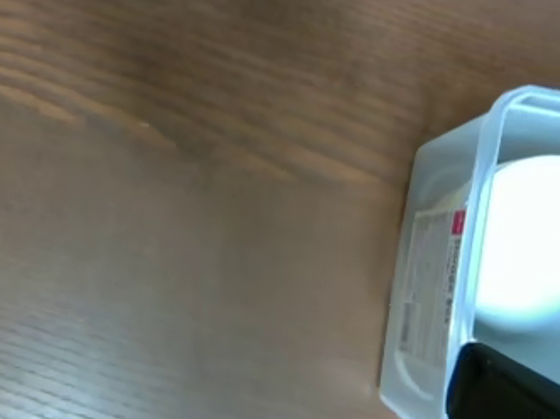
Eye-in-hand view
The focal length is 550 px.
straight-line distance the spot at pixel (315,279) to the spot at pixel (34,0) (cm) = 24.3
estimated 3D distance, the spot at pixel (198,355) to the spot at pixel (60,83) (cm) = 18.3
direct distance the spot at pixel (383,397)–the spot at pixel (537,232) (cm) = 13.2
sensor-to-spot at pixel (198,355) distance (cm) = 32.5
